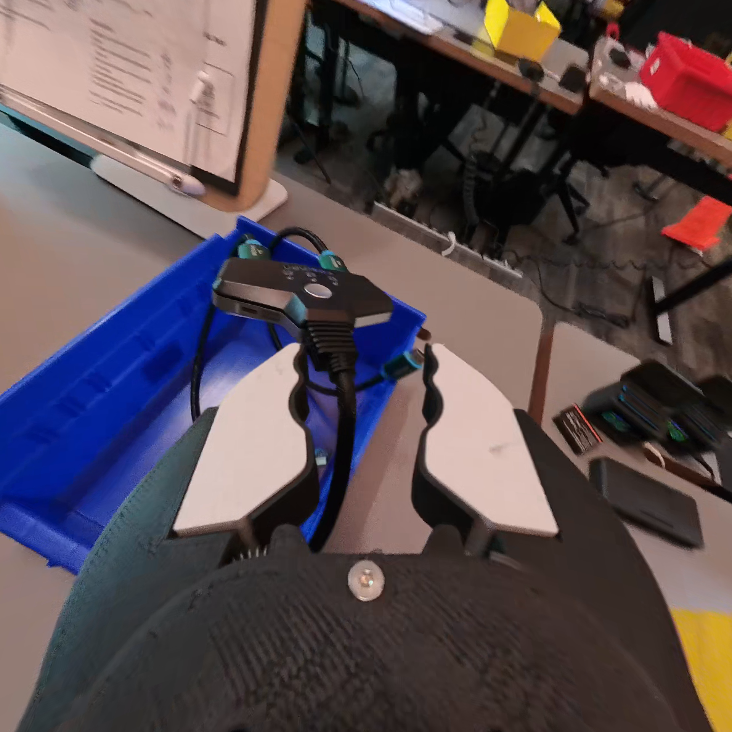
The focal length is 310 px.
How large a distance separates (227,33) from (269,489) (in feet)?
1.202

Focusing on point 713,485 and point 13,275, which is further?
point 713,485

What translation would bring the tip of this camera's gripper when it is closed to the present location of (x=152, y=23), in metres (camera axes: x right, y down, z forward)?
(-0.181, -0.282, 0.115)

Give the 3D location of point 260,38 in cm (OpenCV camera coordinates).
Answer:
(-8.6, -26.8, 25.1)

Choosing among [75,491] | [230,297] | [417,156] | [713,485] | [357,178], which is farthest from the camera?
[357,178]

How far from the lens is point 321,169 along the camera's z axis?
5.765ft

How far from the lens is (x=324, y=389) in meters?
0.322

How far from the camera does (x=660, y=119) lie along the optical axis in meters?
1.008

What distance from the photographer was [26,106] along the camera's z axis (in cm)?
29.6

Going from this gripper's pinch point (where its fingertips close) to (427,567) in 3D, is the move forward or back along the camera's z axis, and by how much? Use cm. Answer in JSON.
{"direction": "back", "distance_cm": 9.3}

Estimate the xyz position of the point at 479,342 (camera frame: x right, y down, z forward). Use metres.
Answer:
(0.162, -0.034, 0.437)

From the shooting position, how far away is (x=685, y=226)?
87.67 inches

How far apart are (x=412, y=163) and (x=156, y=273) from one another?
170.9cm

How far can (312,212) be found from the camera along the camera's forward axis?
0.485 m

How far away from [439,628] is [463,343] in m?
0.409

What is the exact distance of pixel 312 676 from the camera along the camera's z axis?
4.1 cm

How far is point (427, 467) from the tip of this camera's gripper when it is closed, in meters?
0.079

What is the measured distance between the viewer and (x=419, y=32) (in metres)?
1.053

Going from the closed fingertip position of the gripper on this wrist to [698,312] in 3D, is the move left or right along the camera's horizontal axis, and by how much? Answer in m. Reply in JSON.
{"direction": "right", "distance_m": 2.088}

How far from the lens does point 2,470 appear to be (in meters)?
0.200

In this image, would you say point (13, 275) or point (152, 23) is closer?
point (152, 23)

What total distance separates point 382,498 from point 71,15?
0.520 metres

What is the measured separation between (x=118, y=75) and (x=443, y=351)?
40.0 centimetres

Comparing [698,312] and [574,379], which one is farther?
[698,312]

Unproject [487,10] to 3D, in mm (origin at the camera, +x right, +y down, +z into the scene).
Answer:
(491, -1438, 1241)

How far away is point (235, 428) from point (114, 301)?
365 mm

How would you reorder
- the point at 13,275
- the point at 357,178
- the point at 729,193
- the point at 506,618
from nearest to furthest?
the point at 506,618 → the point at 13,275 → the point at 729,193 → the point at 357,178
